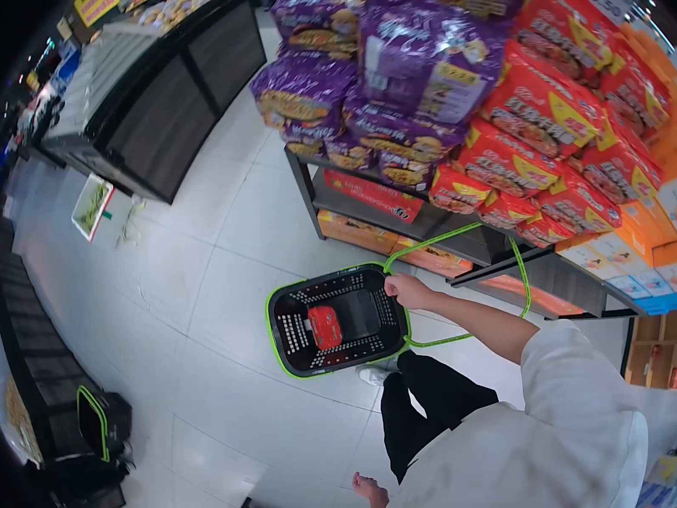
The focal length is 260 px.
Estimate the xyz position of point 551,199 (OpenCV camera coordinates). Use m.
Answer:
(0.434, -0.125, 0.394)

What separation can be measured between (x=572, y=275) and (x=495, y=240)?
41.0 cm

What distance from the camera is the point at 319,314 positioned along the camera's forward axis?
120.5cm

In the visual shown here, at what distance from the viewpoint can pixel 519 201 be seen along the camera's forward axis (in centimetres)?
44.4

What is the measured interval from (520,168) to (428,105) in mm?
207

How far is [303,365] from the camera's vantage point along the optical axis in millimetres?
1006

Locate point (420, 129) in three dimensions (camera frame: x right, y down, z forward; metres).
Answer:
(0.124, -0.200, 0.363)

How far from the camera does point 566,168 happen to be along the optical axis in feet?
1.050

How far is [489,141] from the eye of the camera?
34.4cm

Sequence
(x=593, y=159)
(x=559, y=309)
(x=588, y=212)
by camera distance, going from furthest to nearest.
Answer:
1. (x=559, y=309)
2. (x=588, y=212)
3. (x=593, y=159)

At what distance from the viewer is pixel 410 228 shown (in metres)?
0.925

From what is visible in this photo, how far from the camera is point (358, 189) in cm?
88.8

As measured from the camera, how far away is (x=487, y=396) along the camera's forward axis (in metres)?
0.471

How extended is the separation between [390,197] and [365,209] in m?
0.139

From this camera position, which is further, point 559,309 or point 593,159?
point 559,309

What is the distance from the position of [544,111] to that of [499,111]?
7.6cm

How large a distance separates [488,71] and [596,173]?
0.303 m

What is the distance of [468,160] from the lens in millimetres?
418

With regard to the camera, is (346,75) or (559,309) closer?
(346,75)

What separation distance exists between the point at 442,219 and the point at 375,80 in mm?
740

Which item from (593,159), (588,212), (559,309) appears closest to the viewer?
(593,159)

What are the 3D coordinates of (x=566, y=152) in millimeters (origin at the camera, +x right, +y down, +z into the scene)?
(386, -189, 290)
